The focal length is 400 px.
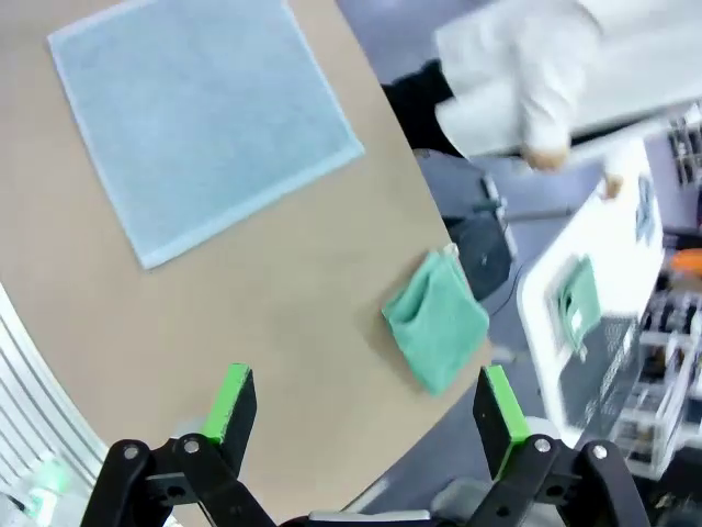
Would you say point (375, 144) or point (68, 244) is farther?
point (375, 144)

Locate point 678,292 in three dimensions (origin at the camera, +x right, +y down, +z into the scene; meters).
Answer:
(3.673, 0.218, 3.386)

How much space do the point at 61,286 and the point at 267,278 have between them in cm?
25.4

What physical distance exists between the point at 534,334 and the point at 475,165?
1.406m

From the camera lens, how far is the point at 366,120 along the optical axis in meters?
0.572

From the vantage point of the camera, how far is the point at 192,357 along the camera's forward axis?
440 millimetres

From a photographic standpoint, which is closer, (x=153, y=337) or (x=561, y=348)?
(x=153, y=337)

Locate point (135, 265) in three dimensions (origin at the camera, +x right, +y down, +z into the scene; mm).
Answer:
(-247, -9, 406)

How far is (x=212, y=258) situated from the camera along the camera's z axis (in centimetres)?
45.5

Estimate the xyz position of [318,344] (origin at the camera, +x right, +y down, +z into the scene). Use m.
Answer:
(-0.046, 0.096, 0.527)

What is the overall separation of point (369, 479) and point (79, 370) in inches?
17.72

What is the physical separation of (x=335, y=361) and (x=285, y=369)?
0.242 feet

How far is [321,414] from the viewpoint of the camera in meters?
0.528

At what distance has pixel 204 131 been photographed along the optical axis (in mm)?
447

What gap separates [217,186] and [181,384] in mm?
244

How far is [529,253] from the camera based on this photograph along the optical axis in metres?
2.206

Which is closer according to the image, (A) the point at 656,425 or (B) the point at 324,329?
(B) the point at 324,329

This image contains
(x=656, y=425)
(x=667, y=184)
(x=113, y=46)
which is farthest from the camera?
(x=667, y=184)

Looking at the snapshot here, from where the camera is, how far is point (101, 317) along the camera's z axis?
0.384 metres

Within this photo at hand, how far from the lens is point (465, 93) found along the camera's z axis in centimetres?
78.0

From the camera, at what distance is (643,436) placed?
8.954 feet

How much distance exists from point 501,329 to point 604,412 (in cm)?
112.9

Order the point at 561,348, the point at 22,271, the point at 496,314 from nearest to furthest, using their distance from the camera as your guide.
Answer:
the point at 22,271 < the point at 561,348 < the point at 496,314
